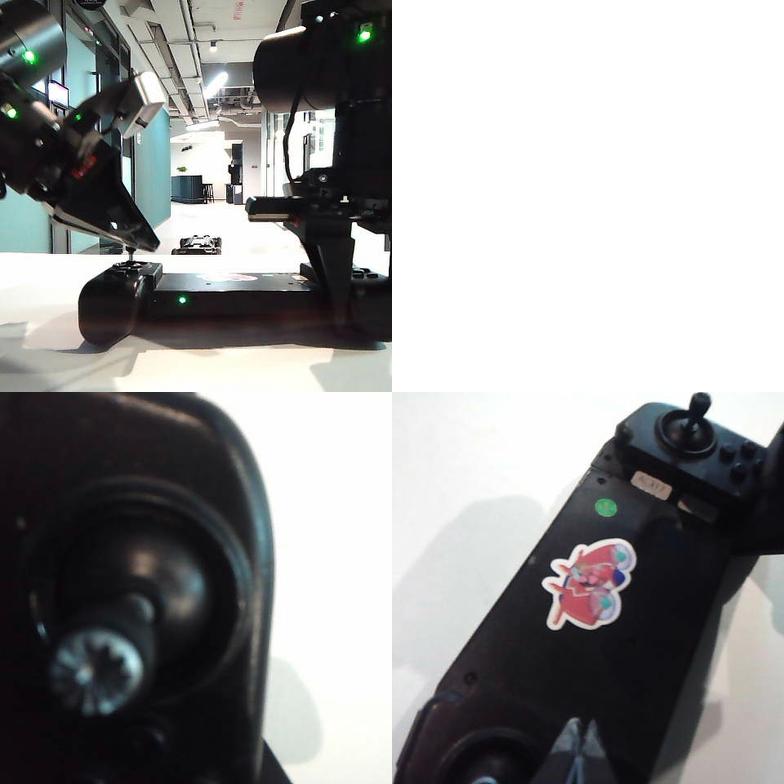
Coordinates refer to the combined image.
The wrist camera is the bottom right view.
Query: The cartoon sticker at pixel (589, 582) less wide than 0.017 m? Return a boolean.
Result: False
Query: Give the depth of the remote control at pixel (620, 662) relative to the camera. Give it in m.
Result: Its depth is about 0.144 m.
